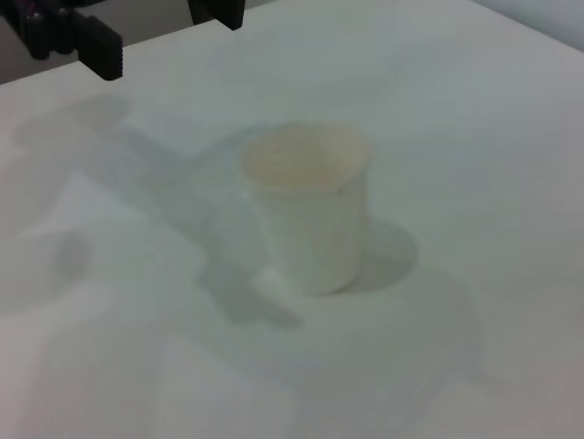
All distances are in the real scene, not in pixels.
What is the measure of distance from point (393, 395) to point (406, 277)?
0.288ft

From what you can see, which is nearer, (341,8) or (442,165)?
(442,165)

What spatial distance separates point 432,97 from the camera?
0.59 metres

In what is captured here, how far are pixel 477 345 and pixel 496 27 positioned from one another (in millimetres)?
406

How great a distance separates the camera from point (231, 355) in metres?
0.39

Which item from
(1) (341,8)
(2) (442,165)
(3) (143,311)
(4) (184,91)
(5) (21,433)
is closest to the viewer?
(5) (21,433)

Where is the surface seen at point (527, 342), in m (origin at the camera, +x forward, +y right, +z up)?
(0.374, 0.124, -0.064)

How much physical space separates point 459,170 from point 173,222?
0.661 ft

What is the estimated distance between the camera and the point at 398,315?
1.310ft

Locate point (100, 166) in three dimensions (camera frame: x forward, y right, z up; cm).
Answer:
(56.0, -14.8, 4.0)

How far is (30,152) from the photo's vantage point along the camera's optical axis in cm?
59.5

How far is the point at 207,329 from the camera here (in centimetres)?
40.8

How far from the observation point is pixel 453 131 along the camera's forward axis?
54.4cm

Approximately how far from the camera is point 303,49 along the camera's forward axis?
0.69m

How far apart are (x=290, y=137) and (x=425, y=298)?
121 mm

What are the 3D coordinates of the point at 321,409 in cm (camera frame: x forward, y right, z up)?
(35.4, 1.5, -9.5)

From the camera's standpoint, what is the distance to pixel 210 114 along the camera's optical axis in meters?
0.61

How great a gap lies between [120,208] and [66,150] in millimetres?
107

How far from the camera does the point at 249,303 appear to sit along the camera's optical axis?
0.42 m

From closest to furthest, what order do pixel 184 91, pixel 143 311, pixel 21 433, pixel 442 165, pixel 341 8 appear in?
pixel 21 433 < pixel 143 311 < pixel 442 165 < pixel 184 91 < pixel 341 8

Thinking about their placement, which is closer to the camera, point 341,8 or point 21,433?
point 21,433

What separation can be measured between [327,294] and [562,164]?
7.83 inches

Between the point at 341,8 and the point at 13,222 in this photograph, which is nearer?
the point at 13,222
